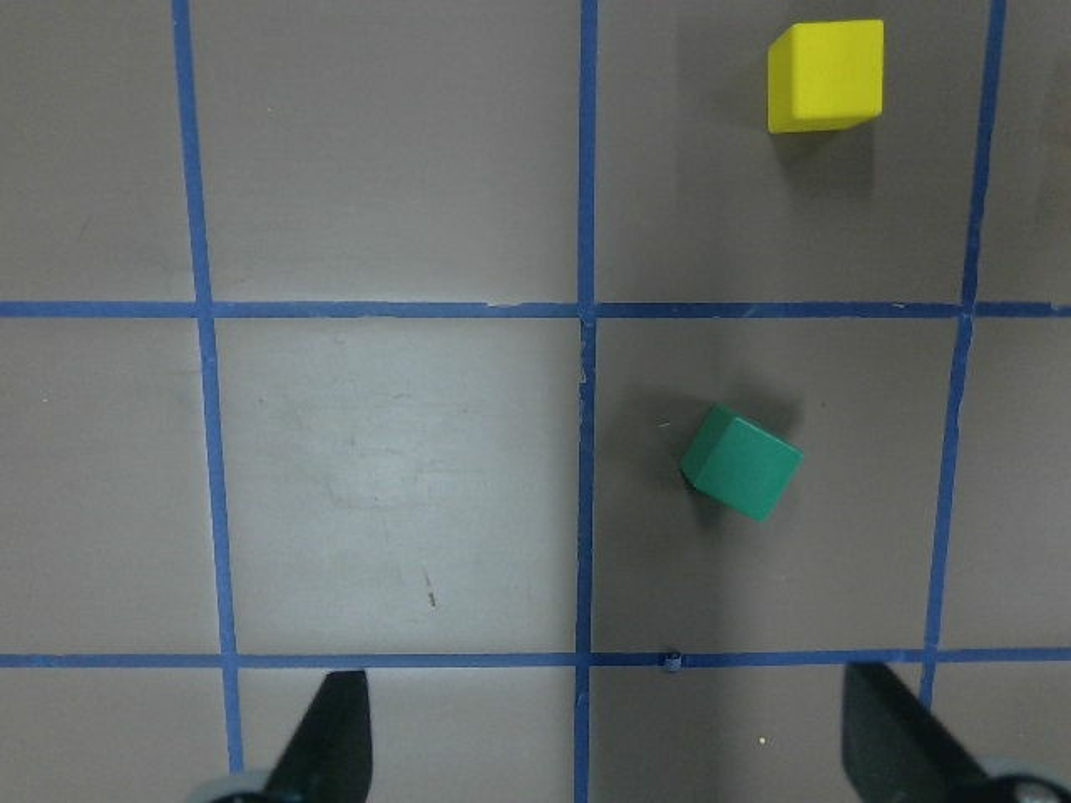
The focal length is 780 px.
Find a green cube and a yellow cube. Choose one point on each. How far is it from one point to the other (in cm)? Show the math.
Green cube: pixel (738, 464), depth: about 45.3 cm
Yellow cube: pixel (827, 66), depth: about 41.7 cm
Gap across the image: about 22.1 cm
Depth gap = 45.3 - 41.7 = 3.6 cm
Total distance = sqrt(gap across the image^2 + depth gap^2) = sqrt(22.1^2 + 3.6^2) = 22.4 cm
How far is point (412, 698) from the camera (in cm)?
53.5
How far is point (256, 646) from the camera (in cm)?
52.6
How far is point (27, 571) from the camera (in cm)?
51.3
